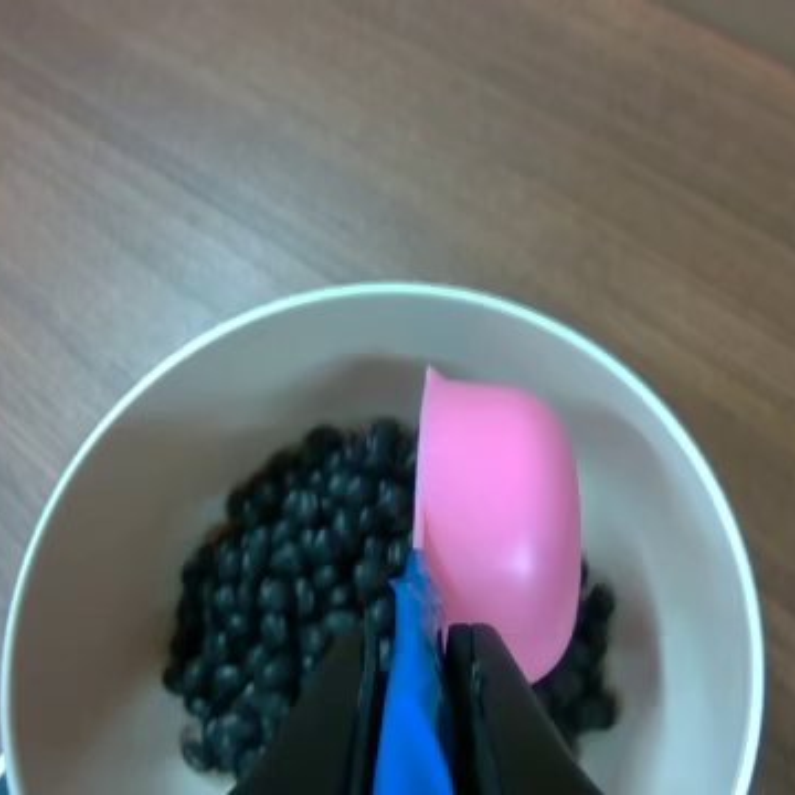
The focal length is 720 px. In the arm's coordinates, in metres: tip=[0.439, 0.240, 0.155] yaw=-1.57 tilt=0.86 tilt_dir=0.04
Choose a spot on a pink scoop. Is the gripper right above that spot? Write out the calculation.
Pink scoop: at (486, 416)
Where the gripper would land: (445, 702)
Gap right in the image ≈ 0.010 m
Gap up in the image ≈ 0.045 m
Image right, in the arm's axes = (cos(yaw), sin(yaw)) = (cos(-1.57), sin(-1.57)) = (0.001, -1.000)
Image up, in the arm's axes = (-sin(yaw), cos(yaw)) = (1.000, 0.001)
Move = gap right × image right + gap up × image up = 0.010 × (0.001, -1.000) + 0.045 × (1.000, 0.001) = (0.045, -0.010) m
Goal = tip + move = (0.439, 0.240) + (0.045, -0.010) = (0.484, 0.230) m
Distance to move = √(0.045² + (-0.010)²) = 0.046 m
Lined up (within 0.02 m)? 0.046 ≥ 0.02, so no
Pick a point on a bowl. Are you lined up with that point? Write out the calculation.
Bowl: at (321, 356)
Where the gripper would land: (445, 702)
Gap right in the image ≈ -0.034 m
Gap up in the image ≈ 0.090 m
Image right, in the arm's axes = (cos(yaw), sin(yaw)) = (cos(-1.57), sin(-1.57)) = (0.001, -1.000)
Image up, in the arm's axes = (-sin(yaw), cos(yaw)) = (1.000, 0.001)
Move = gap right × image right + gap up × image up = -0.034 × (0.001, -1.000) + 0.090 × (1.000, 0.001) = (0.090, 0.034) m
Goal = tip + move = (0.439, 0.240) + (0.090, 0.034) = (0.529, 0.274) m
Distance to move = √(0.090² + 0.034²) = 0.096 m
Lined up (within 0.02 m)? 0.096 ≥ 0.02, so no
